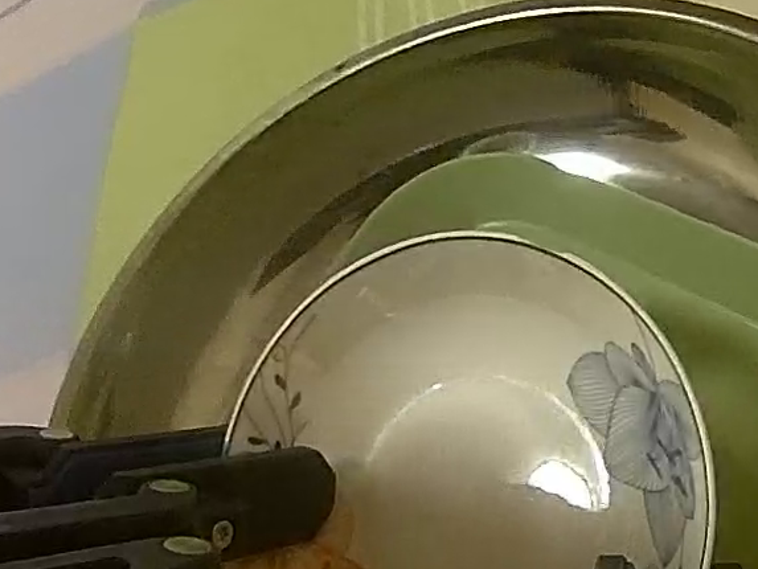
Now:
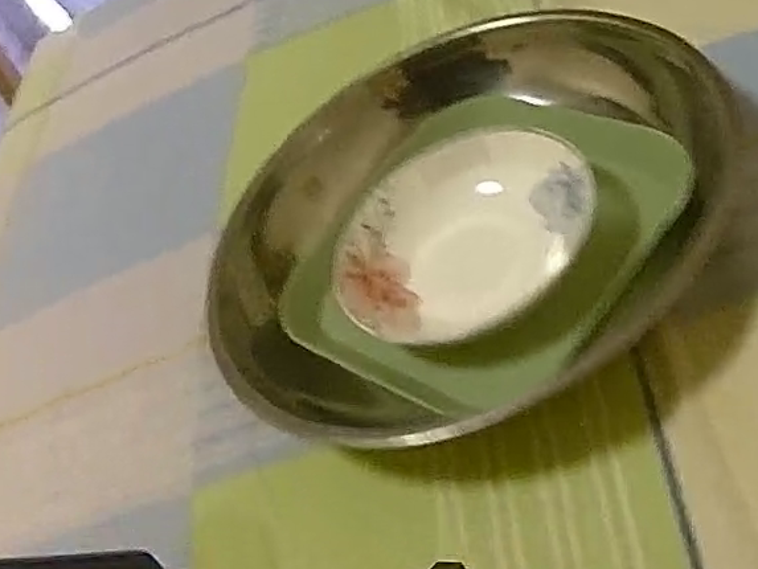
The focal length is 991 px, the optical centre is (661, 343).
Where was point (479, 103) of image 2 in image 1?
[484, 165]
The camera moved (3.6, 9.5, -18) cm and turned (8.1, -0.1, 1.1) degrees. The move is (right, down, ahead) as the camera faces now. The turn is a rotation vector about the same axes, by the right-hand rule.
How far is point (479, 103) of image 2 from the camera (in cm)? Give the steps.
Same point in image 1: (484, 165)
Lens distortion: too large to triangulate
Estimated depth ≈ 41.6 cm
